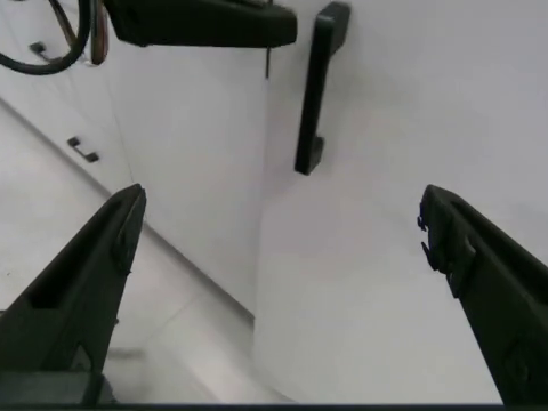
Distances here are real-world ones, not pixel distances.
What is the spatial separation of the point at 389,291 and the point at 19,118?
1.297m

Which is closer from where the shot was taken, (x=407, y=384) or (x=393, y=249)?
(x=393, y=249)

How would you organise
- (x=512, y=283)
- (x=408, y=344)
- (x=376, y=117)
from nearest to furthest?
(x=512, y=283) → (x=376, y=117) → (x=408, y=344)

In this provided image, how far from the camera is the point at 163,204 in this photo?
2.210 ft

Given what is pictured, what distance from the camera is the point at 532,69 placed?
20.0 cm

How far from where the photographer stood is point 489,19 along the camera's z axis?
20.2 cm

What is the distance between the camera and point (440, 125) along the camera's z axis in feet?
0.819

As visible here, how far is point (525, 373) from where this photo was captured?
76 millimetres

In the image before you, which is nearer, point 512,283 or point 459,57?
point 512,283

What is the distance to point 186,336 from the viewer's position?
74.1 centimetres

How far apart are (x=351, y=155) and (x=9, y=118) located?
4.254ft

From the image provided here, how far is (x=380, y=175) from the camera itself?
30.5cm

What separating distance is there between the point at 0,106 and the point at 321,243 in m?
1.323

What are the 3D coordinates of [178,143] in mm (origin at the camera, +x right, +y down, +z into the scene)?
(-135, -87, 515)

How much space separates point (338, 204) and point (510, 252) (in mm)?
265

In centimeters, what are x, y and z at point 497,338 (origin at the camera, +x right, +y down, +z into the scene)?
(5.0, 3.0, 8.6)

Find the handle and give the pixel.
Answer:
[314, 91]

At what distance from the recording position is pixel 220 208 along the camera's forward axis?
20.92 inches
